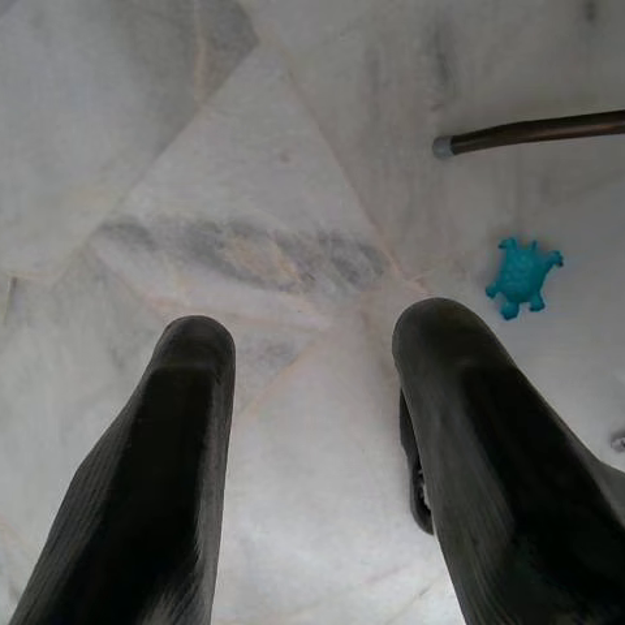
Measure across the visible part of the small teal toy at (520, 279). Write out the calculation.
Actual size ≈ 9.8 cm
Endpoints: (504, 318), (536, 241)
Apparent size = √((536 − 504)² + (318 − 241)²) = 83 px
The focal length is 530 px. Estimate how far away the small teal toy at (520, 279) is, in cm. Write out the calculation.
Distance from the camera = focal length × actual size ÷ apparent size = 530 × 9.8 ÷ 83 = 62.6 cm
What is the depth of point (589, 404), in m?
0.62
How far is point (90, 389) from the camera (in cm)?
74.7
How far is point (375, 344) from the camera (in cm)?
66.9
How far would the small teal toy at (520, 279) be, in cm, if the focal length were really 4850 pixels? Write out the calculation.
Distance from the camera = focal length × actual size ÷ apparent size = 4850 × 9.8 ÷ 83 = 572.7 cm
